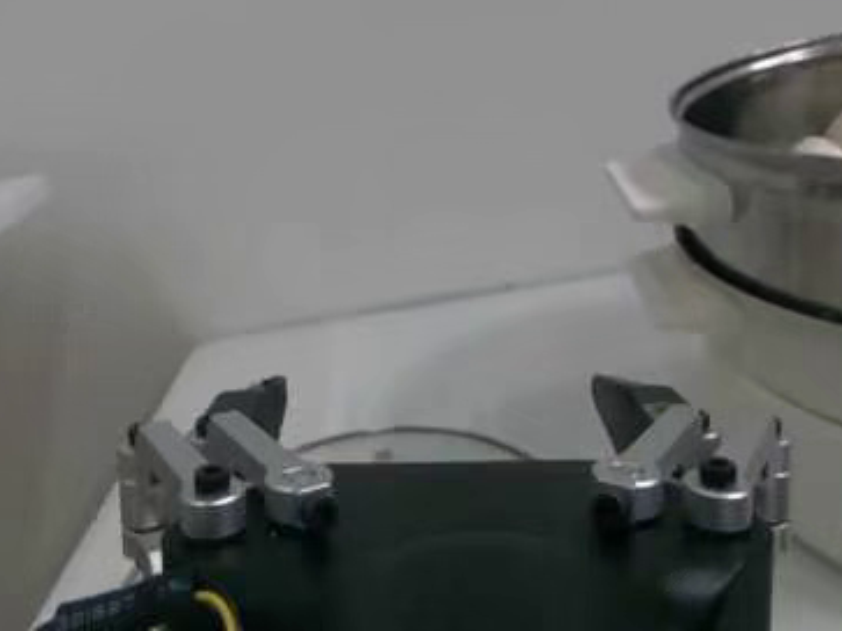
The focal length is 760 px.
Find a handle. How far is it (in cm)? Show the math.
Pixel: (669, 191)
Opposite edges: (626, 203), (715, 176)
Size in pixels = √((715 - 626)² + (203 - 176)²) = 93 px
Real size ≈ 4.3 cm
Depth = focal length × real size / size in pixels = 760 × 4.3 / 93 = 35.1 cm
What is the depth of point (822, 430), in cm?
34.6
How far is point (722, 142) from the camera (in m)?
0.342
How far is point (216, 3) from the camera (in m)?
0.667
